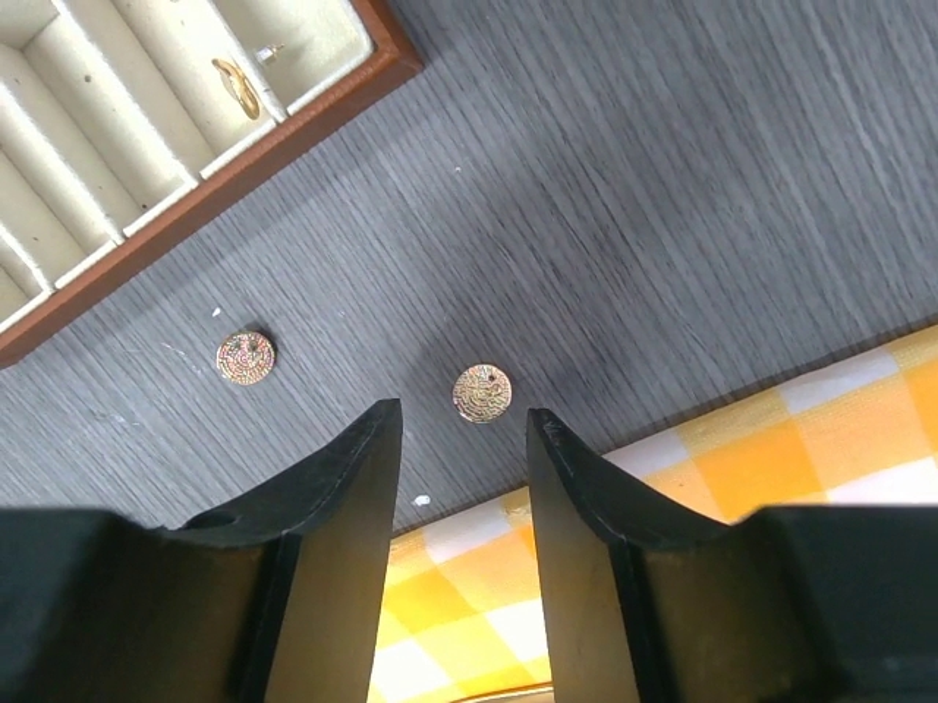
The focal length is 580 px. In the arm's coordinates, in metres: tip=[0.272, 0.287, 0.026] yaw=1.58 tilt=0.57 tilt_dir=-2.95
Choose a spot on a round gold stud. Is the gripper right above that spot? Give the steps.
Round gold stud: at (484, 387)
Where the gripper would land: (465, 404)
Gap right in the image: about 0.005 m
Gap up in the image: about 0.005 m
Image right, in the arm's axes = (cos(yaw), sin(yaw)) = (cos(1.58), sin(1.58)) = (-0.009, 1.000)
Image up, in the arm's axes = (-sin(yaw), cos(yaw)) = (-1.000, -0.009)
Move = gap right * image right + gap up * image up = 0.005 * (-0.009, 1.000) + 0.005 * (-1.000, -0.009) = (-0.005, 0.005) m
Target = tip + move = (0.272, 0.287) + (-0.005, 0.005) = (0.267, 0.292) m
Length of the move = sqrt((-0.005)^2 + 0.005^2) = 0.007 m
Lined up (within 0.02 m)? 0.007 < 0.02, so yes
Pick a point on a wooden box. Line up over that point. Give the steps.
Wooden box: at (148, 110)
Where the gripper would land: (465, 404)
Gap right in the image: about -0.066 m
Gap up in the image: about 0.074 m
Image right, in the arm's axes = (cos(yaw), sin(yaw)) = (cos(1.58), sin(1.58)) = (-0.009, 1.000)
Image up, in the arm's axes = (-sin(yaw), cos(yaw)) = (-1.000, -0.009)
Move = gap right * image right + gap up * image up = -0.066 * (-0.009, 1.000) + 0.074 * (-1.000, -0.009) = (-0.073, -0.067) m
Target = tip + move = (0.272, 0.287) + (-0.073, -0.067) = (0.199, 0.220) m
Length of the move = sqrt((-0.073)^2 + (-0.067)^2) = 0.099 m
Lined up already (within 0.02 m)? 0.099 >= 0.02, so no
